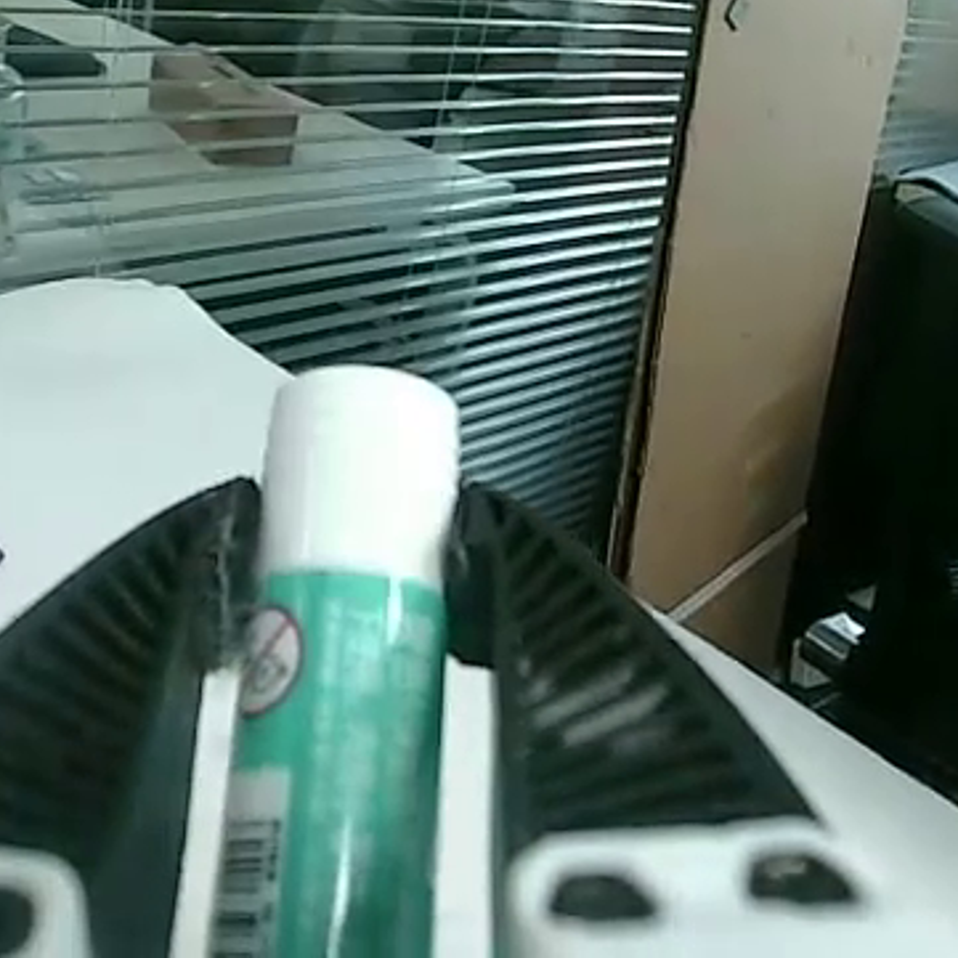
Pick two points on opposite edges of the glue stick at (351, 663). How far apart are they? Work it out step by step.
True size ≈ 2.0 cm
Opposite edges: (250, 658), (444, 669)
Apparent size = √((444 − 250)² + (669 − 658)²) = 194 px
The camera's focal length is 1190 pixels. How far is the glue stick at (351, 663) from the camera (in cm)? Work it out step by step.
Distance from the camera = focal length × true size ÷ apparent size = 1190 × 2.0 ÷ 194 = 12.3 cm
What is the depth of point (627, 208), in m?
1.119
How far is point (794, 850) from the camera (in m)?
0.079
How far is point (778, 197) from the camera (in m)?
1.124
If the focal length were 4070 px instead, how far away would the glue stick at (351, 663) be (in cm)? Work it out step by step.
Distance from the camera = focal length × true size ÷ apparent size = 4070 × 2.0 ÷ 194 = 42.0 cm
